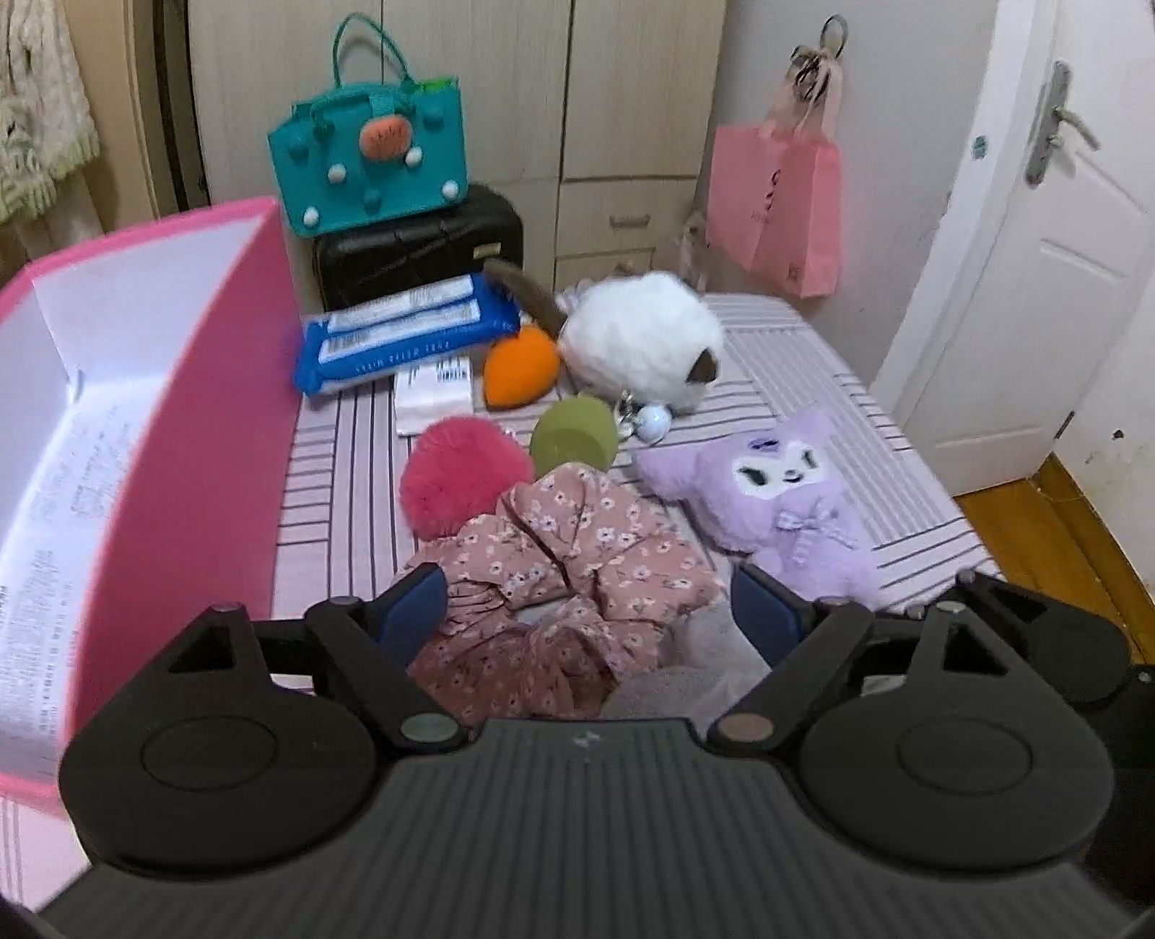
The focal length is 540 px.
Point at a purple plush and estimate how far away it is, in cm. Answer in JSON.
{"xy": [767, 493], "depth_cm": 21.5}
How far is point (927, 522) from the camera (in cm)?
25.4
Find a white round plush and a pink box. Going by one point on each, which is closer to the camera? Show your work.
White round plush: at (635, 334), depth ~ 25.1 cm
Pink box: at (142, 529), depth ~ 10.0 cm
Comparison: 10.0 < 25.1
Closer to the camera: pink box
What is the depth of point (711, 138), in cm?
102.9
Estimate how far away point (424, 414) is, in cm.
25.6
